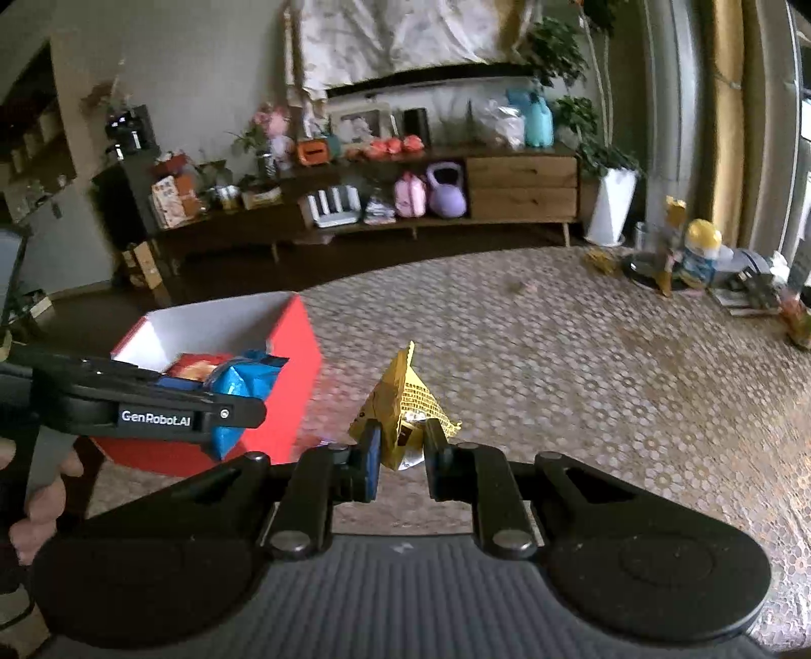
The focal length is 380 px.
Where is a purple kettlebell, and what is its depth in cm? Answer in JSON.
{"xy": [449, 202], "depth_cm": 168.0}
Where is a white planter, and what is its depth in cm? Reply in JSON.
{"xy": [618, 186], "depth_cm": 144.3}
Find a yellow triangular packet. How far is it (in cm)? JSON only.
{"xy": [398, 401], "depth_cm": 14.1}
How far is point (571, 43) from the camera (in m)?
1.16
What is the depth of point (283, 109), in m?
1.76
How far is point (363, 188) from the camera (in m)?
1.91
